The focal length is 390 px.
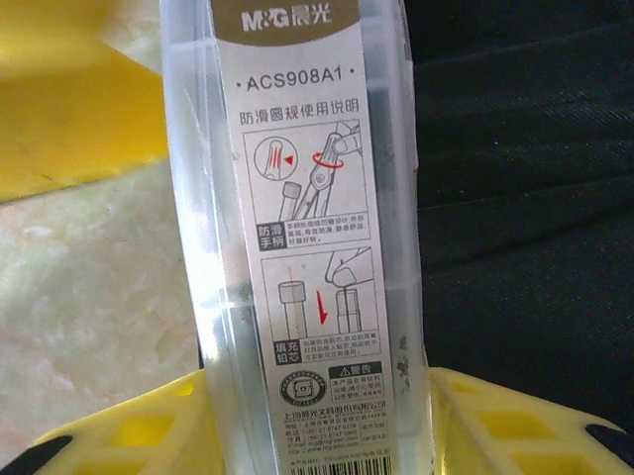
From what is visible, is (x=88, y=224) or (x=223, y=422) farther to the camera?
(x=88, y=224)

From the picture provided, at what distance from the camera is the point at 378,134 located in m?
0.066

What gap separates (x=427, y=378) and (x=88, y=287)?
0.267 m

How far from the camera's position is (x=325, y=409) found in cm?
7.3

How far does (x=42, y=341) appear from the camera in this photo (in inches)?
10.40

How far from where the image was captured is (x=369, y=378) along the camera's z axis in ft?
0.239

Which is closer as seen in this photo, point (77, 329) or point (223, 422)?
point (223, 422)

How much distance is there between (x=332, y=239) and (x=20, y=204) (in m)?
0.349

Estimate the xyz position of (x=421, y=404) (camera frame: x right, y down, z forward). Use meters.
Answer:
(0.020, 0.033, 0.075)

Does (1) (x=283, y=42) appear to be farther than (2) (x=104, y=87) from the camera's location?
No

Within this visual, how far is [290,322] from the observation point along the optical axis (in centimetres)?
7.0

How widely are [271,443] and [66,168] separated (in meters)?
0.081

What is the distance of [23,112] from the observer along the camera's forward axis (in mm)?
92

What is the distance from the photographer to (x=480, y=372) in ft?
0.548

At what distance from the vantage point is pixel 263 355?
2.77 inches

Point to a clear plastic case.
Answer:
(307,247)

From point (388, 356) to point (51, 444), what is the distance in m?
0.059

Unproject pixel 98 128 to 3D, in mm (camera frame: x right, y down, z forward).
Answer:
(-56, -28, 96)
